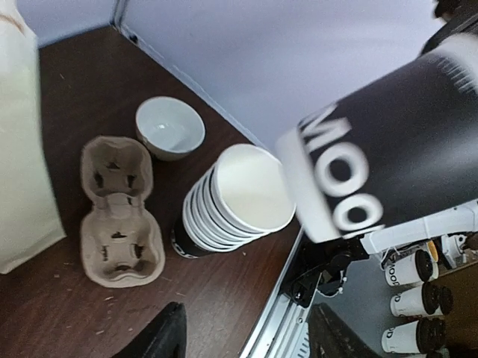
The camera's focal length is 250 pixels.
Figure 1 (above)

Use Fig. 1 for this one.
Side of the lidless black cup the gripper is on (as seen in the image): left
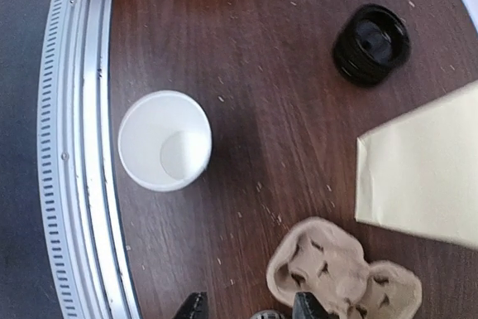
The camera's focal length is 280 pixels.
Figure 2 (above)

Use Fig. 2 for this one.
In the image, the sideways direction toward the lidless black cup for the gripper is right.
